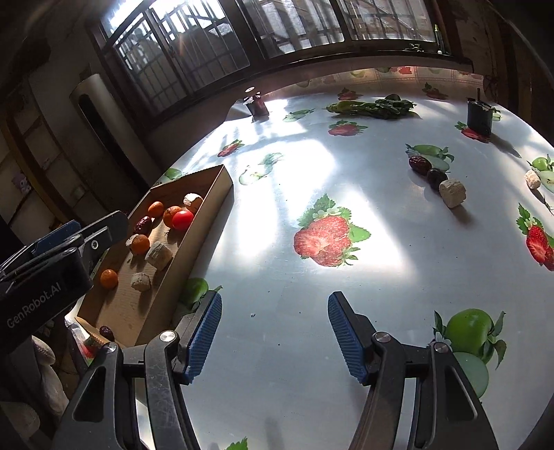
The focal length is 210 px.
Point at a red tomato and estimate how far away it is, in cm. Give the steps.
Position in the image: (183, 219)
Opposite edges: (176, 230), (187, 209)
Span in pixels = sqrt((187 - 176)^2 + (230 - 209)^2) = 24 px
Real span ≈ 3.2 cm
Depth = focal length * real span / span in pixels = 210 * 3.2 / 24 = 28.0 cm
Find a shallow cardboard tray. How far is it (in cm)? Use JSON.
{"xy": [204, 228], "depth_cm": 26.2}
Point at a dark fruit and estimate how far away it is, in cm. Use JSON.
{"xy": [436, 177], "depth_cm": 17.4}
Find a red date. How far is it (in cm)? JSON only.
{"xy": [420, 163], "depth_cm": 19.5}
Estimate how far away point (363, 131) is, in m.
0.314
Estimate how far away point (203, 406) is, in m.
0.128
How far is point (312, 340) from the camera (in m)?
0.142
